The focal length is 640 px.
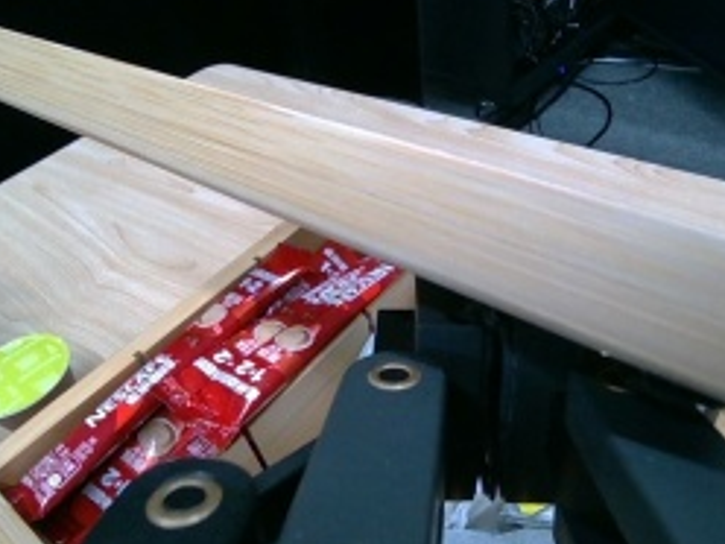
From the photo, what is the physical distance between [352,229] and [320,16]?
1418 millimetres

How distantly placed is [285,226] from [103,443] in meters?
0.130

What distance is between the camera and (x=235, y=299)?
0.942 ft

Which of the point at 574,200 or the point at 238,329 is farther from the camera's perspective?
the point at 238,329

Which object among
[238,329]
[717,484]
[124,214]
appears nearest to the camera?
[717,484]

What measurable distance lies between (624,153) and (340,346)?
56.43 inches

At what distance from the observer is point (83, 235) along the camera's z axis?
49.1 centimetres

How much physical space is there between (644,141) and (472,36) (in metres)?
0.503

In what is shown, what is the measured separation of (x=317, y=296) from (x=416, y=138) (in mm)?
257

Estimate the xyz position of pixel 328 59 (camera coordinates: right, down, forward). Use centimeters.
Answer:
(-7.4, -48.2, 144.4)

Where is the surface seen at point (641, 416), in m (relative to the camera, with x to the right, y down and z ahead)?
(0.030, 0.015, 0.065)

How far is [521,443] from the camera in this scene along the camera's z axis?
0.078m

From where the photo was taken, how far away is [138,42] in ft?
3.782

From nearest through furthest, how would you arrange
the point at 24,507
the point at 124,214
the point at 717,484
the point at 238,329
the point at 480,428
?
1. the point at 717,484
2. the point at 480,428
3. the point at 24,507
4. the point at 238,329
5. the point at 124,214

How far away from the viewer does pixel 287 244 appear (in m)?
0.316

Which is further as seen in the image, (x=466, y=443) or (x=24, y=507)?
(x=24, y=507)

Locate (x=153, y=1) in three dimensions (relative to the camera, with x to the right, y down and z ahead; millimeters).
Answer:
(-365, -477, 1140)

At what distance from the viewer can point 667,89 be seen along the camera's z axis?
66.12 inches

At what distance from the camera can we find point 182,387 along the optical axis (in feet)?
0.832

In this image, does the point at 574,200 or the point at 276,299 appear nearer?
the point at 574,200

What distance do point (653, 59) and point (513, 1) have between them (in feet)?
2.014

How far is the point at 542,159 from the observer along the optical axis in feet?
1.491

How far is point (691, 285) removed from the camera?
5.9 centimetres
